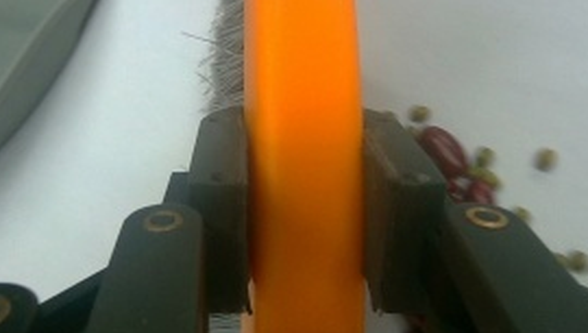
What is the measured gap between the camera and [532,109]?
5.10 inches

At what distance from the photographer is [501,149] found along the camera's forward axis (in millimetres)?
130

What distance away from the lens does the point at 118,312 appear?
5.4 centimetres

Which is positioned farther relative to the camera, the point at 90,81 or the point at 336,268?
the point at 90,81

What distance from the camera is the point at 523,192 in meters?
0.126

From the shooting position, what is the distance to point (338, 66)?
83mm

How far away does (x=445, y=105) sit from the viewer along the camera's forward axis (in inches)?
5.37

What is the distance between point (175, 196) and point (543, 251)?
0.192 ft

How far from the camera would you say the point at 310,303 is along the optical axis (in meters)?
0.084

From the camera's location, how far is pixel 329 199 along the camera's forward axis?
0.280 feet

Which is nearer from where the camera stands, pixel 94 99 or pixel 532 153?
pixel 532 153

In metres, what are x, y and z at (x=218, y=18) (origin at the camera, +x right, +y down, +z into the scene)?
(-0.027, -0.052, 0.165)

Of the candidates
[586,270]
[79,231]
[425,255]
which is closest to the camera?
[425,255]

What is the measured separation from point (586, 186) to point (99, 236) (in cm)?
14.9

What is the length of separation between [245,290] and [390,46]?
0.095 meters

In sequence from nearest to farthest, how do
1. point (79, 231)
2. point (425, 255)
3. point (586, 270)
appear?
point (425, 255) → point (586, 270) → point (79, 231)

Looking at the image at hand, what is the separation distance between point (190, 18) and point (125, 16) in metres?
0.030

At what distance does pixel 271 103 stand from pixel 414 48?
3.01 inches

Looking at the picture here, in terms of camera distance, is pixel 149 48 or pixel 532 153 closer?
pixel 532 153

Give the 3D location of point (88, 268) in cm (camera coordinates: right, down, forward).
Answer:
(-7.3, 3.6, 16.3)

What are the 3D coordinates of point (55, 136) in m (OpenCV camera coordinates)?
(-0.093, -0.012, 0.178)

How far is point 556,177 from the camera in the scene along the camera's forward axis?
0.409ft

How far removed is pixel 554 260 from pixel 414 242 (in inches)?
0.78
